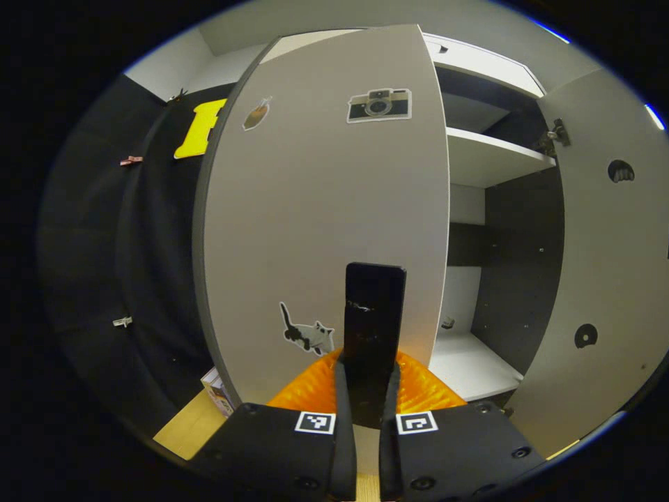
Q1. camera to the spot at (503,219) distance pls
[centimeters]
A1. 9.6 centimeters from the camera.

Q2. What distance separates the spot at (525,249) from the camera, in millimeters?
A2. Looks like 76 millimeters.

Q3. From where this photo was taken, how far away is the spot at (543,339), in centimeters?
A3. Somewhere near 5.2 centimeters.

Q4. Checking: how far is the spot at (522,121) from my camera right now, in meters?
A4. Approximately 0.061 meters.

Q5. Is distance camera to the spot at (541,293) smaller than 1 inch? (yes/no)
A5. No

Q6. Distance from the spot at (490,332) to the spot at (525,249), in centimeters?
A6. The distance is about 6.2 centimeters.

